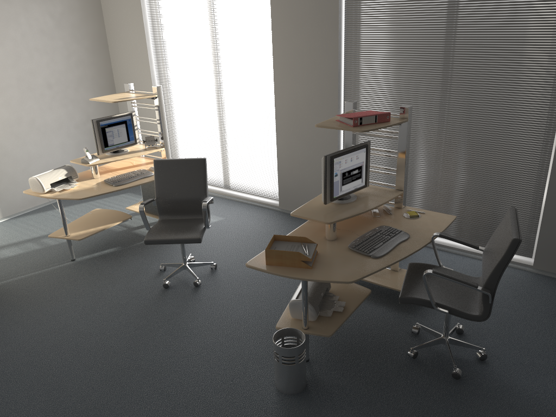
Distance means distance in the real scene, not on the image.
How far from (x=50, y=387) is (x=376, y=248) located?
94.1 inches

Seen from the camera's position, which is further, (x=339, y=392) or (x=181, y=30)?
(x=181, y=30)

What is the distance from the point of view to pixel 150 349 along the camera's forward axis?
3568 mm

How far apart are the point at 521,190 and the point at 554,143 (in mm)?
471

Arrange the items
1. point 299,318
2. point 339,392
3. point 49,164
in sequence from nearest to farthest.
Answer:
point 339,392 < point 299,318 < point 49,164

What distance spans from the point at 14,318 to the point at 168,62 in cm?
364

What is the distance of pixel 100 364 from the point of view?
11.3 feet

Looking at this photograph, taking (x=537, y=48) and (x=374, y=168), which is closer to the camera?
(x=537, y=48)

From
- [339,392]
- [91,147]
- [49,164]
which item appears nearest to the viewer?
[339,392]

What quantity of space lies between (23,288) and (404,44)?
13.7 feet

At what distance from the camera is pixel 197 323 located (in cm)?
384

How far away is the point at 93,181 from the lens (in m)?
4.90

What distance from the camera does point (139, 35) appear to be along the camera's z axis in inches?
246

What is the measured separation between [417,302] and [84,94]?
5358 mm

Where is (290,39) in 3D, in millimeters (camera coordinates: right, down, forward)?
(132, -1746, 4987)

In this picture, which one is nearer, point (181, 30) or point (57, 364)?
point (57, 364)

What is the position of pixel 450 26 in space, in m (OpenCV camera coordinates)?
(1.48, -1.56, 4.12)

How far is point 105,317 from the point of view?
3962mm

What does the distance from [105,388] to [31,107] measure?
4.15 m

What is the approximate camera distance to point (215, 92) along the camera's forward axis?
5903mm

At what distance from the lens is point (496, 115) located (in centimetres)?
416

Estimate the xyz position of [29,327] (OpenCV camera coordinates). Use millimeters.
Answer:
(-2001, 960, 3879)

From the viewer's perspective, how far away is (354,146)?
3.62m
